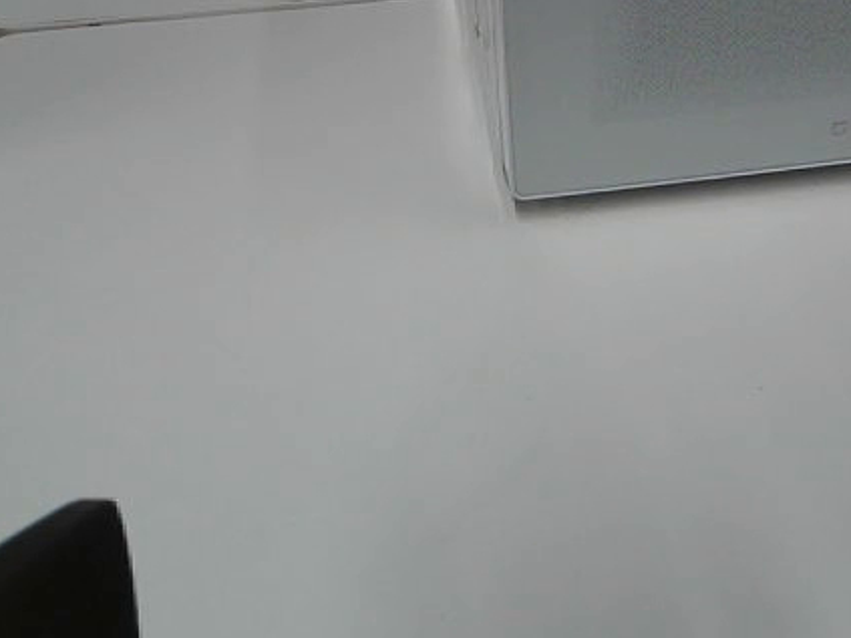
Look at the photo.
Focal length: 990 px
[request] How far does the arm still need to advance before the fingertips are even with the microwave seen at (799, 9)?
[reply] about 33.3cm
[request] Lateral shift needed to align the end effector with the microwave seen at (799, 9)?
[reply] 11.7cm to the right
